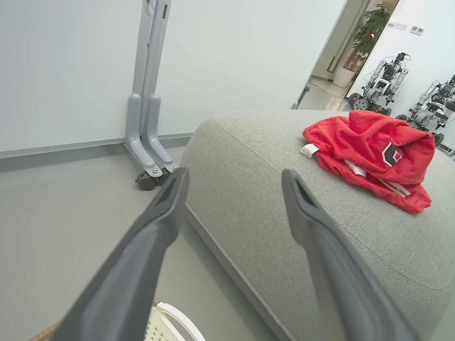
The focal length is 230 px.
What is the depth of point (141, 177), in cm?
69.7
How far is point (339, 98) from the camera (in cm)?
404.6
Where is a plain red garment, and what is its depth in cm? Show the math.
Position in the image: (368, 139)
Opposite edges: (358, 185), (392, 118)
Apparent span = sqrt((392 - 358)^2 + (185 - 118)^2) = 75 px
True span ≈ 12.8 cm
Depth = focal length * true span / apparent span = 230 * 12.8 / 75 = 39.3 cm
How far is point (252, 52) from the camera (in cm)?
94.1
